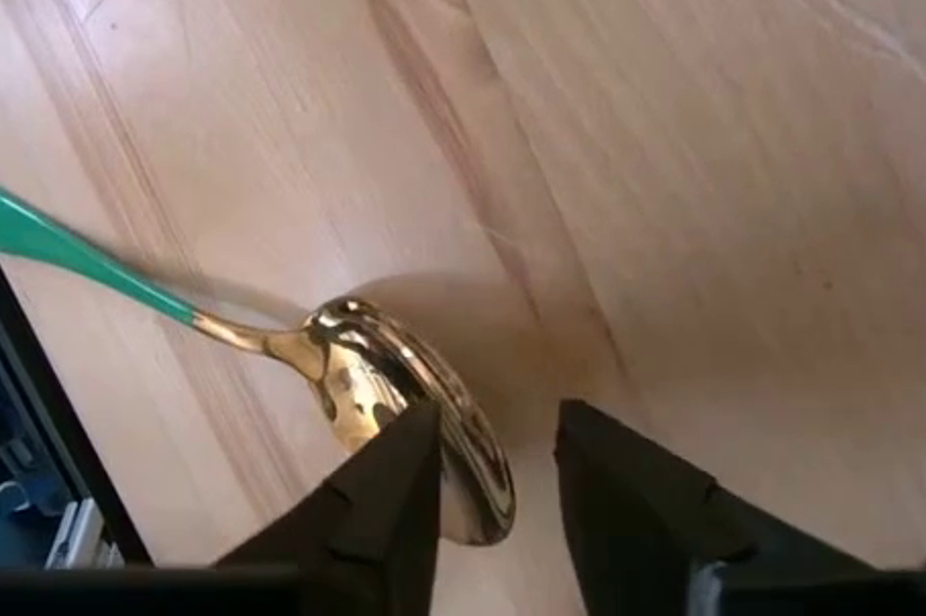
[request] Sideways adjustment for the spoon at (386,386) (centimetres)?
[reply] Left 2.1 centimeters.
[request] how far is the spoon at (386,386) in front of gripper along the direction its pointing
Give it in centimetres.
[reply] 1.6 centimeters.
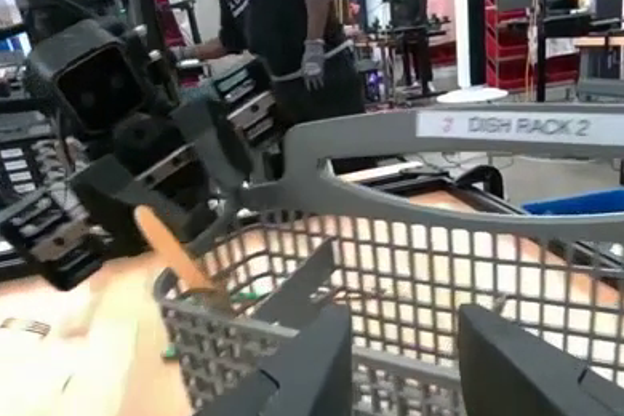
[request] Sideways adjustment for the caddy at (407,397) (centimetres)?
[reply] Right 0.9 centimeters.
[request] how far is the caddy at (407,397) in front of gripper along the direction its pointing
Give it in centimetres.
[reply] 7.0 centimeters.
